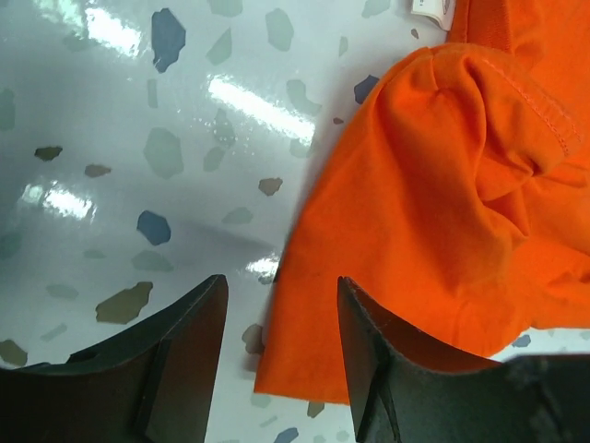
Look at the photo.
1. lateral offset of the orange cloth @ (449, 200) from the gripper fingers?
right: 75 millimeters
2. What's the forward offset of the orange cloth @ (449, 200) from the fingertips along the tool axis?
33 millimeters
